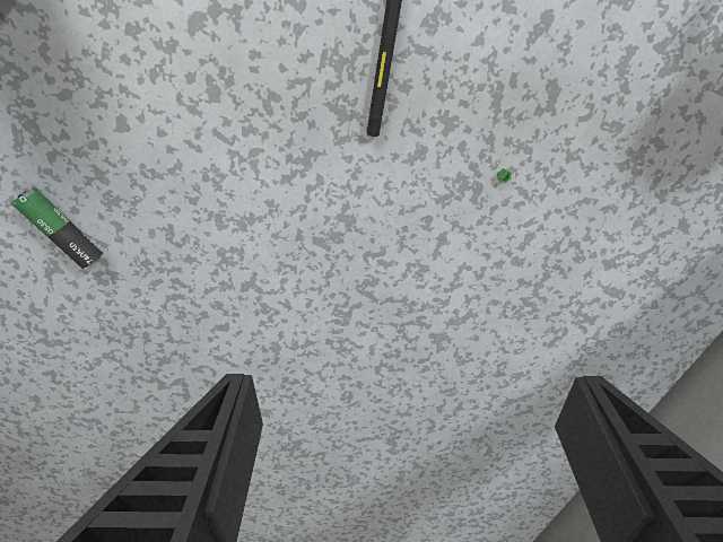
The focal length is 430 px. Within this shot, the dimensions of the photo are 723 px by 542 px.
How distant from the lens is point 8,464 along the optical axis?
0.534 meters

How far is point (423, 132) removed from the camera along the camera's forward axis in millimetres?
333

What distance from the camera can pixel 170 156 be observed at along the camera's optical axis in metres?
0.335

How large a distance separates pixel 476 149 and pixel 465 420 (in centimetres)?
33.4

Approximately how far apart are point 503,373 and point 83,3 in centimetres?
48.9

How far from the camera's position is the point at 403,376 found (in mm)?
477

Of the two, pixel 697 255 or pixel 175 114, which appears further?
pixel 697 255

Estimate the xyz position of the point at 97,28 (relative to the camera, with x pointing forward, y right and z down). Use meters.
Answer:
(0.287, -0.177, -0.162)

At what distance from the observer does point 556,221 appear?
0.379m

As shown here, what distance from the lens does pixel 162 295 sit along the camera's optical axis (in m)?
0.405

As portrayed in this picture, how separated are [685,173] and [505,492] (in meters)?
0.476

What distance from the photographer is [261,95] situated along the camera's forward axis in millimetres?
314

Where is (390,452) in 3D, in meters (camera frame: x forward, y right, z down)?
(0.550, 0.037, 0.233)

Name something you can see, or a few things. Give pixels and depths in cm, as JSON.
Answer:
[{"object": "nut", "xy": [501, 173], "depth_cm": 34.8}, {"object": "battery", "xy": [57, 227], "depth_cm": 34.4}, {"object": "pencil", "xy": [383, 66], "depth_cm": 29.8}]

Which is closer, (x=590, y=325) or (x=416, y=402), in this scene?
(x=590, y=325)

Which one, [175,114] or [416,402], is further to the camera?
[416,402]

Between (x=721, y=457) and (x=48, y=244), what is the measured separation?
0.762 m

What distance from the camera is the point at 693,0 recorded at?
0.957ft
